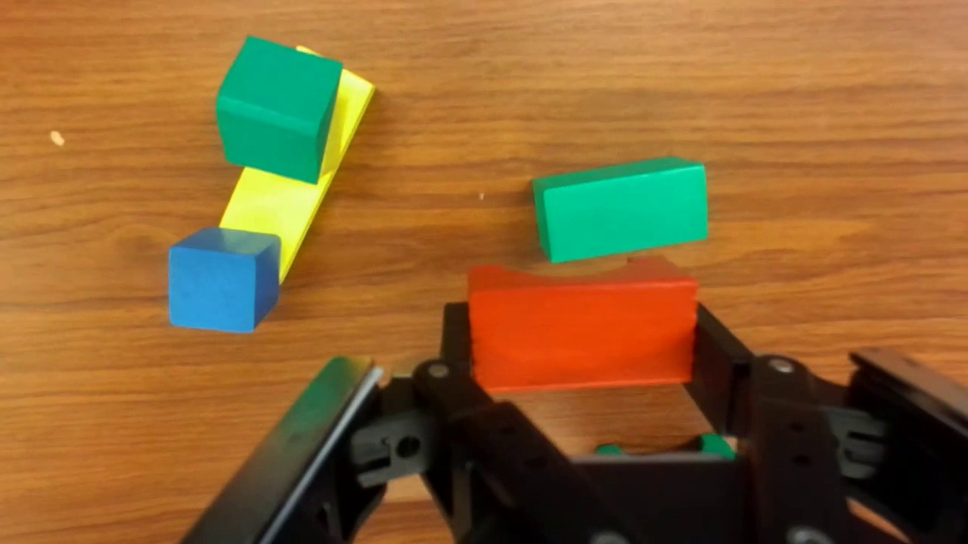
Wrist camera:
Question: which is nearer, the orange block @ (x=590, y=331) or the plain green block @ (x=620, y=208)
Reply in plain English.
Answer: Comparing how far the orange block @ (x=590, y=331) and the plain green block @ (x=620, y=208) are from the camera, the nearer is the orange block.

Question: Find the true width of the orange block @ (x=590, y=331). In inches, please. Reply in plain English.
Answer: The estimated width of the orange block @ (x=590, y=331) is 1.2 in.

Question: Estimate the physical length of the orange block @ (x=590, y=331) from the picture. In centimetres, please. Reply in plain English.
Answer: From one end to the other, the orange block @ (x=590, y=331) is roughly 6.0 cm.

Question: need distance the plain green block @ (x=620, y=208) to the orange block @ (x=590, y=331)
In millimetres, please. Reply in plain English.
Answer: The Euclidean distance from the plain green block @ (x=620, y=208) to the orange block @ (x=590, y=331) measures 68 mm.

